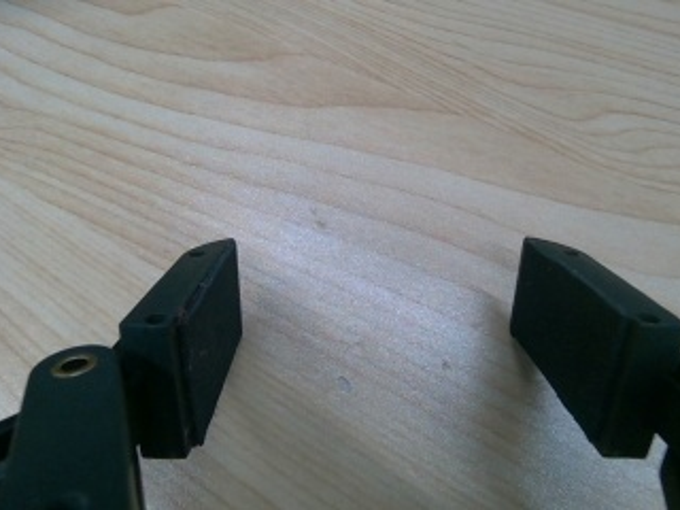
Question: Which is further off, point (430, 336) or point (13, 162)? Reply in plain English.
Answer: From the camera's viewpoint, the farther of point (430, 336) and point (13, 162) is point (13, 162).

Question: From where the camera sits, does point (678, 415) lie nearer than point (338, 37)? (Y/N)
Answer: Y

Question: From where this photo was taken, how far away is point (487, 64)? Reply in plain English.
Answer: Point (487, 64) sits 149 mm from the camera.

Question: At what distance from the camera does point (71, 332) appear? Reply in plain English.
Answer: The camera is separated from point (71, 332) by 107 mm.

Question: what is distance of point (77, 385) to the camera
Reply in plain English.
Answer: From where the picture was taken, point (77, 385) is about 54 mm away.

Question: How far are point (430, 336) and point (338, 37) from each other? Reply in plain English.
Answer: As the crow flies, point (430, 336) to point (338, 37) is 107 mm.

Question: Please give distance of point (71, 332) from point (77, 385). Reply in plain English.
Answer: The distance from point (71, 332) to point (77, 385) is 61 mm.

